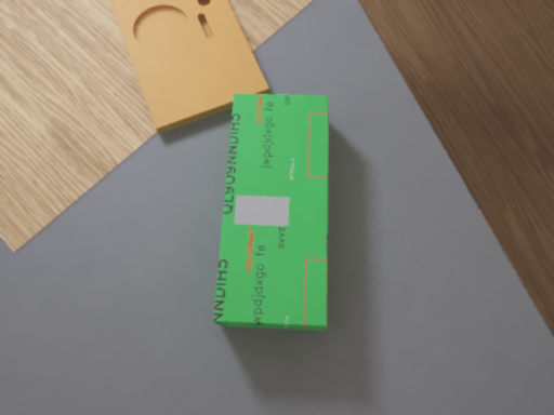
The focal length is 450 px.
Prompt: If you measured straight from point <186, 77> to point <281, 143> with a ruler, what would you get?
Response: 4.7 in

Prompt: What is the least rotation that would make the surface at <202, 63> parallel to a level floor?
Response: 0°

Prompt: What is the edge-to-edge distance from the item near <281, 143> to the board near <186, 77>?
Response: 0.4 in

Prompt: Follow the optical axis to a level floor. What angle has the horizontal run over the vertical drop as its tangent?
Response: 19°

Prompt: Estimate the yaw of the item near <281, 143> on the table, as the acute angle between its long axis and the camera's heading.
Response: 5°

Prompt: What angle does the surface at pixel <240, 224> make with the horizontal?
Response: 0°

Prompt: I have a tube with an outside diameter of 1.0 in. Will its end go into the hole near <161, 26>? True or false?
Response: true

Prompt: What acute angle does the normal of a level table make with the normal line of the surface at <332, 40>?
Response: 0°

